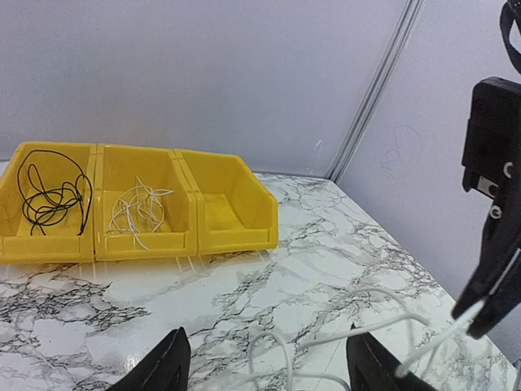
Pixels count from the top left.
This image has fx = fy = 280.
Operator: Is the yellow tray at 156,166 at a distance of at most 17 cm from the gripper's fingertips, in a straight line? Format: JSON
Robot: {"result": false}
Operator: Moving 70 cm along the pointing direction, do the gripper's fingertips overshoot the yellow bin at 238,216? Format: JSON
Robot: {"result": true}
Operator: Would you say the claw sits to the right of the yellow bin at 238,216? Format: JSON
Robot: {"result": true}
